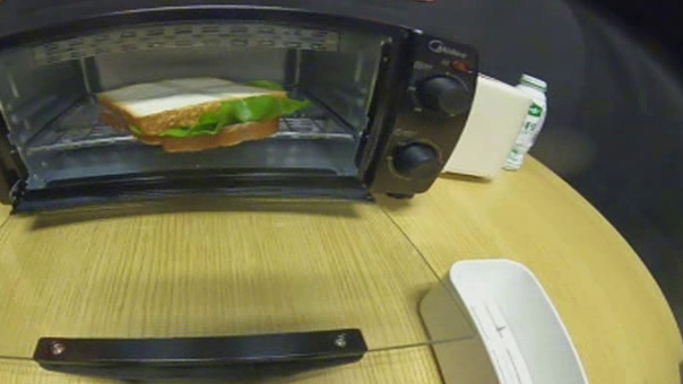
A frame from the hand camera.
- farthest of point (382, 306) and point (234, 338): Point (382, 306)
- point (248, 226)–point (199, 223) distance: 1.5 inches
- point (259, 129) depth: 9.1 inches
